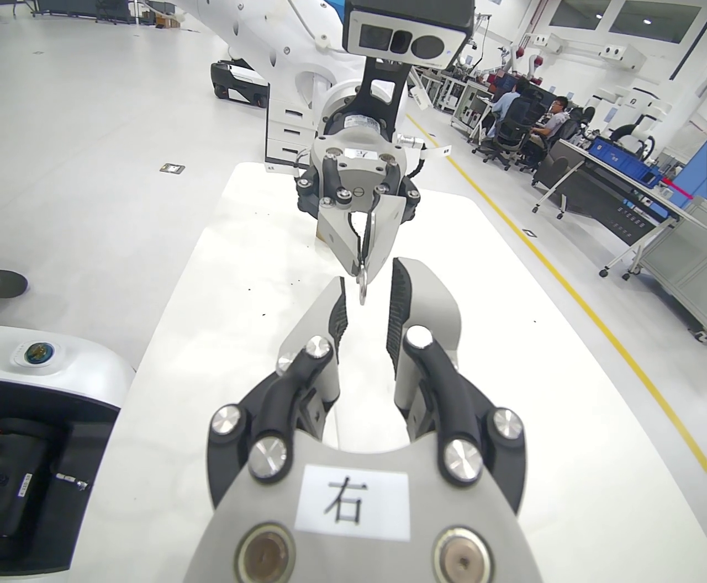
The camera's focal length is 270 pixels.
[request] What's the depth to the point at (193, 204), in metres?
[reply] Approximately 1.416 m.
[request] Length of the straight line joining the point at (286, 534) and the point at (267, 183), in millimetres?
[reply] Approximately 575 mm.
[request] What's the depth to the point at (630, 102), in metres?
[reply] Approximately 2.942 m.
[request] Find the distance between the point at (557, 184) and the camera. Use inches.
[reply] Approximately 114.7 in.
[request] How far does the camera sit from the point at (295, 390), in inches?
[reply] Approximately 2.8 in.
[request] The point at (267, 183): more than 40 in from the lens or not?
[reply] No.
